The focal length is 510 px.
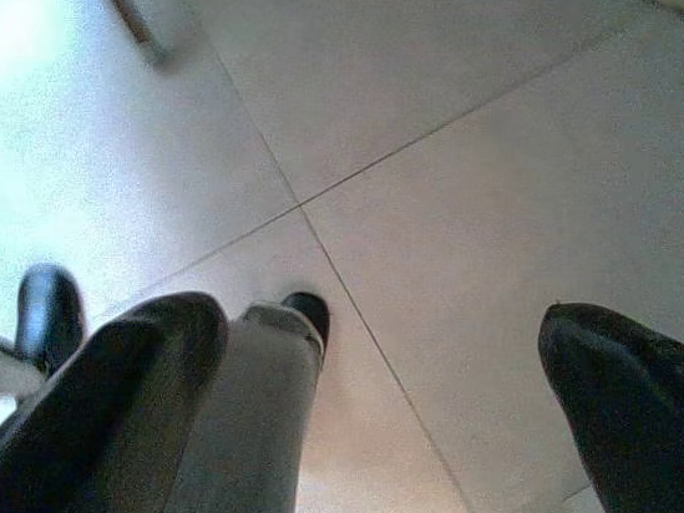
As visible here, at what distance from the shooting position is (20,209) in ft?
2.08

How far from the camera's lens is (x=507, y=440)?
0.60 meters

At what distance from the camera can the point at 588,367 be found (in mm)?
82

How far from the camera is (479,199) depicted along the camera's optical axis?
60.3 centimetres

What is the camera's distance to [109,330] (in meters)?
0.08

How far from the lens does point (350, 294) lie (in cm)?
61.1

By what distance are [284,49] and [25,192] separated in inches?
14.27

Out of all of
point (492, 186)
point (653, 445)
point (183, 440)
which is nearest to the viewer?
point (653, 445)

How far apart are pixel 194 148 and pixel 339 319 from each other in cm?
27.1

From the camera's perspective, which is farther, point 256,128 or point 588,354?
point 256,128

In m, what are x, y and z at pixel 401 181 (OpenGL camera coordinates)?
(0.072, 0.091, -0.608)

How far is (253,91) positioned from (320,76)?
0.08m

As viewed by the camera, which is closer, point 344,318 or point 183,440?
point 183,440

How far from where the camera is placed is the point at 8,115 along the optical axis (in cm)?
63.9

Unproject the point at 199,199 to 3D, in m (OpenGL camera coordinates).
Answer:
(-0.172, 0.069, -0.621)

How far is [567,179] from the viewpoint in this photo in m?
0.60

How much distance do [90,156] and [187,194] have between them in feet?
0.42

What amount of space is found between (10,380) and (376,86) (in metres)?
0.50

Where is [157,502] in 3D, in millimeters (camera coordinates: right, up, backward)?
(-28, -38, -78)

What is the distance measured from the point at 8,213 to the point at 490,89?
0.61m

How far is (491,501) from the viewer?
1.985 feet

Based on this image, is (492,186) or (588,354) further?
(492,186)

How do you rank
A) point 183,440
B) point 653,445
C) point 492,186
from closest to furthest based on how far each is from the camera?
1. point 653,445
2. point 183,440
3. point 492,186
